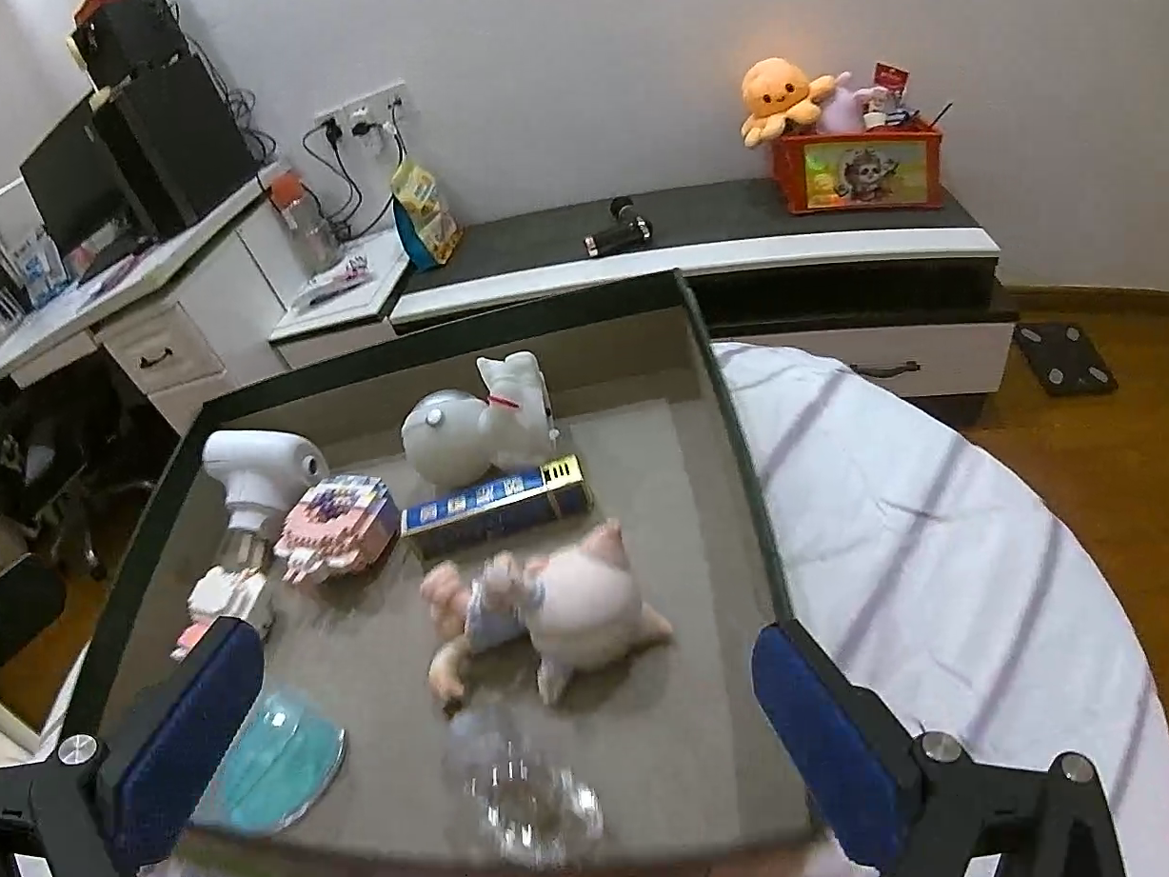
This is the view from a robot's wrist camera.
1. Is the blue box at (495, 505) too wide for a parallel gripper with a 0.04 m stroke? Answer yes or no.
No
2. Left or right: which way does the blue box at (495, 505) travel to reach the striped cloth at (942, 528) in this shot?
right
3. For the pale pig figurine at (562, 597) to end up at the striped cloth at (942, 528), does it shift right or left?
right
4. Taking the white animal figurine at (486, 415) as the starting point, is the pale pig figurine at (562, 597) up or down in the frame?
down
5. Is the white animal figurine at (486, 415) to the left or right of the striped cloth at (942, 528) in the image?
left
